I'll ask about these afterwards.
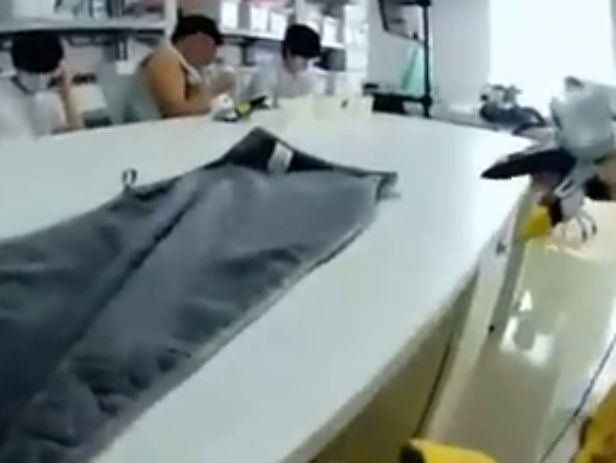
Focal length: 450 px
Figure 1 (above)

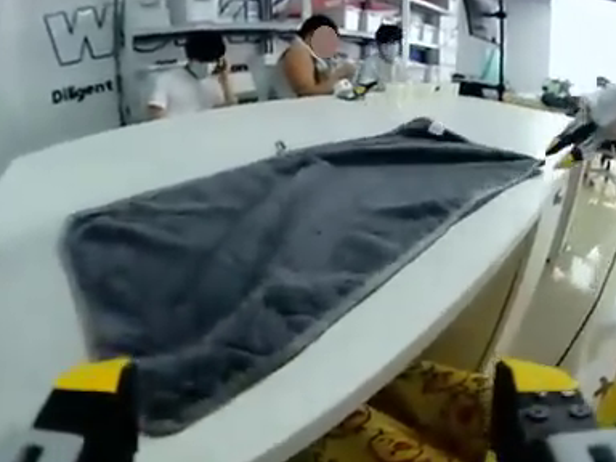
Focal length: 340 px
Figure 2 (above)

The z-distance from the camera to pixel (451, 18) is 4485 millimeters.
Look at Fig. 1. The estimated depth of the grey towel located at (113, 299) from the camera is 301 millimeters.
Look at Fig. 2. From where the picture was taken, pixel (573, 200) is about 1402 millimeters away.
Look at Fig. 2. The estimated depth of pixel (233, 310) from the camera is 219 millimeters.
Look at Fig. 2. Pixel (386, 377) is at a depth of 187 millimeters.
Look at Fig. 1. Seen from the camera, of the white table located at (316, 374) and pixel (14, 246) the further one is pixel (14, 246).
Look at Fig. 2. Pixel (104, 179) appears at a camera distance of 525 millimeters.
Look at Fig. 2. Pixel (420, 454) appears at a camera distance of 334 millimeters.
